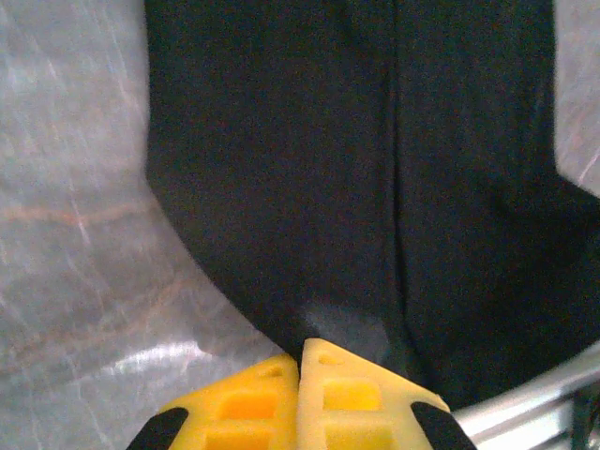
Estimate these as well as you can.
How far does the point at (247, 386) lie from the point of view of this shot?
Its depth is about 7.0 cm.
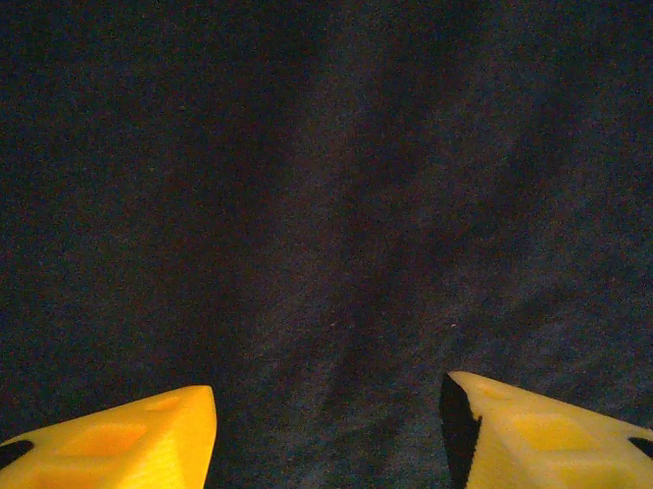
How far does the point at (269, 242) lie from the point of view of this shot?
Its depth is about 12.3 cm.
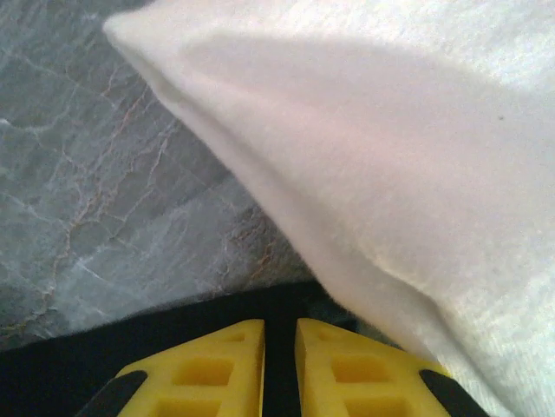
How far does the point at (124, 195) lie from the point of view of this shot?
Its depth is about 9.5 cm.
